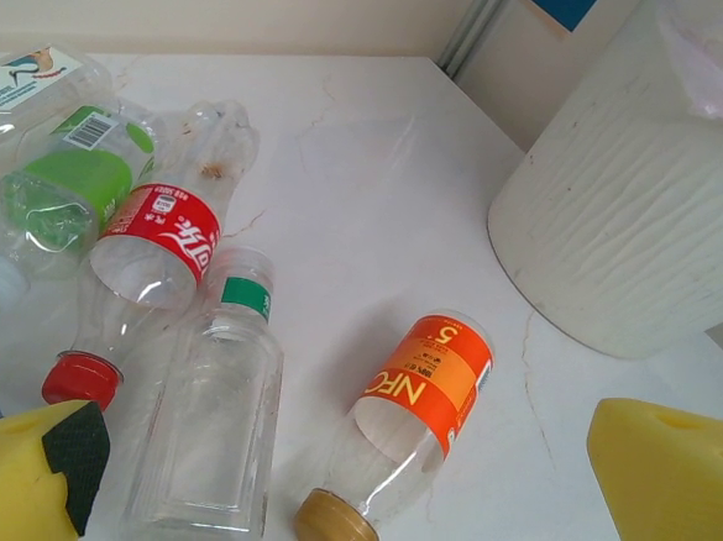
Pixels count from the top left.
Query: Could you tell me how far to the left or right the orange-capped bottle at pixel (391, 447) is from the fingers, in cm?
Result: Estimate: 2.5 centimeters to the right.
Query: in gripper frame, up/down to the orange-capped bottle at pixel (391, 447), in cm?
Result: Around 13.4 centimeters down, I think.
Query: Distance from the jaw tips to the orange-capped bottle at pixel (391, 447) along the approach axis, in cm?
Result: About 11.3 centimeters along the axis.
Query: What's the distance to the red cap at pixel (80, 374) from the camera position, in cm?
Result: Approximately 21.8 centimeters.
Query: Left of the end effector or right of it, where's the red cap at pixel (80, 374)?
Result: Easy: left.
